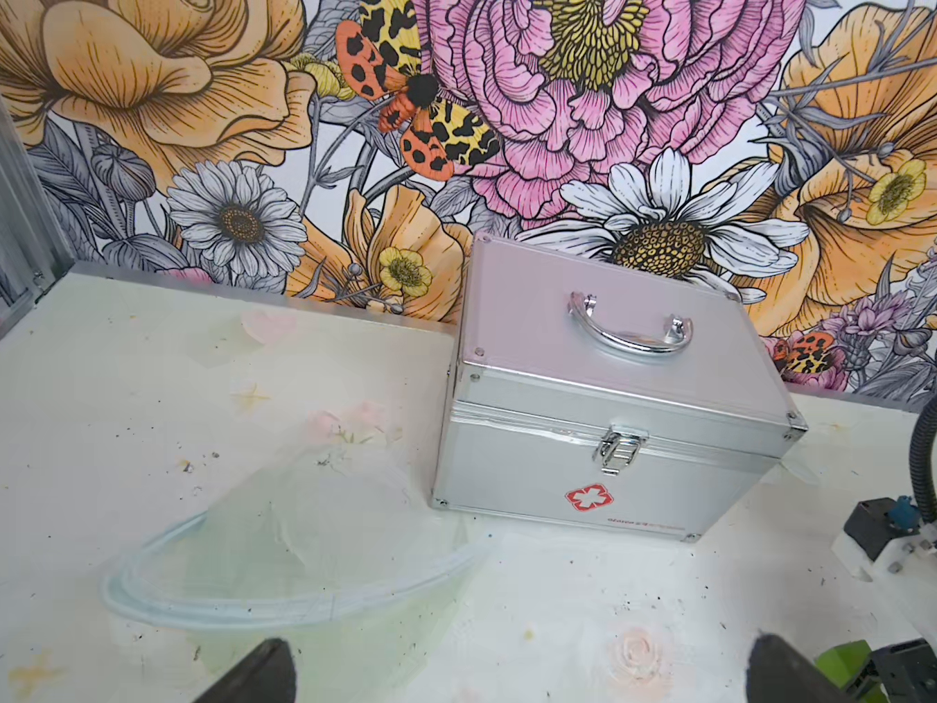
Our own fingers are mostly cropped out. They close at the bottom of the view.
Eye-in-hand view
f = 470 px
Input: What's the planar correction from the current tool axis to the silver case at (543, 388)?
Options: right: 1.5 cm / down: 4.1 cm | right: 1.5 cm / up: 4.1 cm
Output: right: 1.5 cm / down: 4.1 cm
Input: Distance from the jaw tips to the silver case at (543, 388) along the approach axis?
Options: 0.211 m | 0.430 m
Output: 0.211 m
